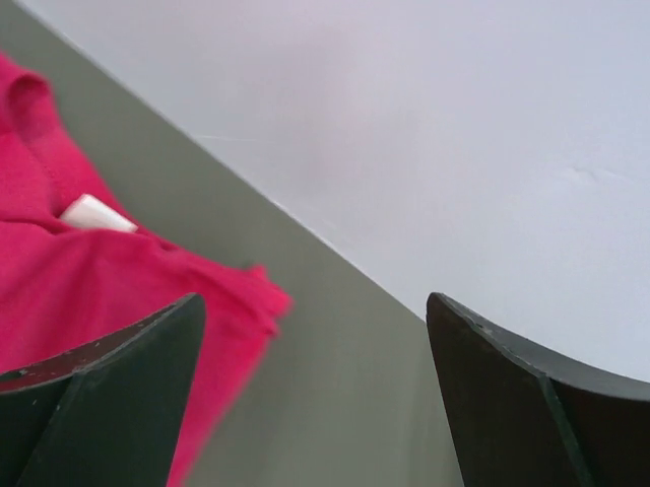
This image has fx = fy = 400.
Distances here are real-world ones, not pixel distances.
Pixel (x=551, y=365) and pixel (x=431, y=133): distance?

16.7cm

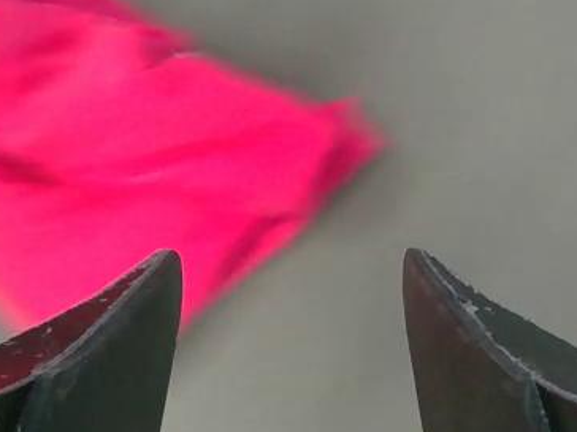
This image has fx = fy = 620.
Pixel (x=395, y=310) and pixel (x=558, y=100): distance?

13.1cm

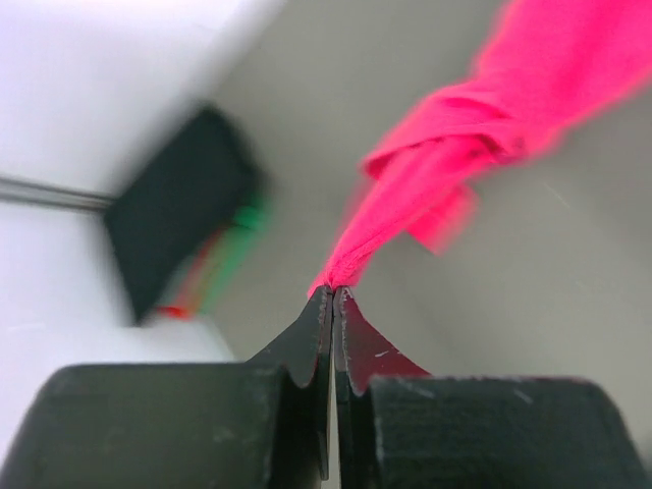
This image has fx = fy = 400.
Pixel (x=215, y=143) and pixel (x=359, y=183): distance?

18.5cm

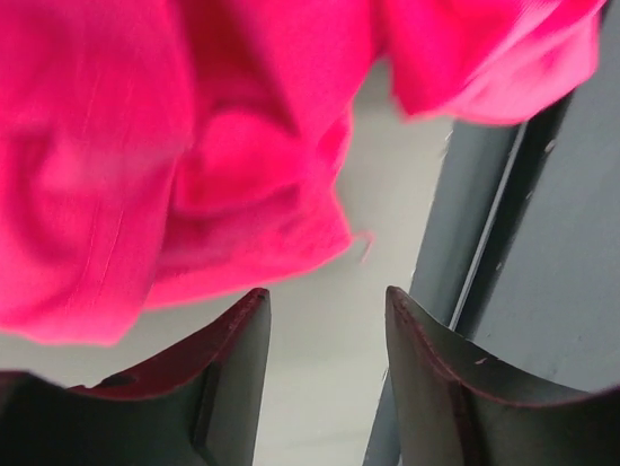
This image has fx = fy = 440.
Pixel (x=290, y=76) and pixel (x=550, y=387): distance?

8.4cm

